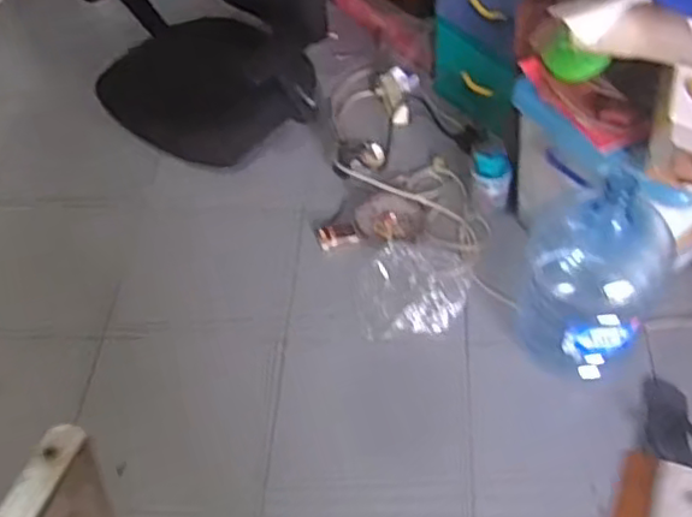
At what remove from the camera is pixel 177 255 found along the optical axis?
71.95 inches

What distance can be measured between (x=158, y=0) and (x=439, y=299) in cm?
124.7

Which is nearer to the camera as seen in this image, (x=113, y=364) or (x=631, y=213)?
(x=631, y=213)

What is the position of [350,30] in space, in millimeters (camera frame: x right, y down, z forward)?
(25, -693, 2372)

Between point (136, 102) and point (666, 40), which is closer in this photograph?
point (666, 40)

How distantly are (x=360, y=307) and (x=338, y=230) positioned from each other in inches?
10.36

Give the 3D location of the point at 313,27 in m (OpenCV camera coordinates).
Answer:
(-0.082, -0.646, 2.191)

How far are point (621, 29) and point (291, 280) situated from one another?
0.893 m

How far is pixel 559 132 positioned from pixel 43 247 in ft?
3.692

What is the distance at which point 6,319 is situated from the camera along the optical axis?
1594mm

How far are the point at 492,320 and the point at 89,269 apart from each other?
911 millimetres

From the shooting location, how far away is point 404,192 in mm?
1888

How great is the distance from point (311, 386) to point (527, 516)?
51.9 centimetres

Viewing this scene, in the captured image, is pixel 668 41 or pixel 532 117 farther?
pixel 532 117

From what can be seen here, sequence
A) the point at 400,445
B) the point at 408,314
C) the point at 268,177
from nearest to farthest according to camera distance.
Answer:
the point at 400,445 < the point at 408,314 < the point at 268,177

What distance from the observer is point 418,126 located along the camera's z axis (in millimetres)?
2078

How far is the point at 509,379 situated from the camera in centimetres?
155.9

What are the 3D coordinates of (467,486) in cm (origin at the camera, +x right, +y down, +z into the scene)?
(23.7, 44.4, 137.6)

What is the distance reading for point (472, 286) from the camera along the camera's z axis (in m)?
1.670

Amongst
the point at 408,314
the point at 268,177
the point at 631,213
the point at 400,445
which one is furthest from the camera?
the point at 268,177

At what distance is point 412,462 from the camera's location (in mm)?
1432

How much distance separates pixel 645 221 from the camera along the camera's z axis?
1349mm

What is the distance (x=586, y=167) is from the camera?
1.497 meters
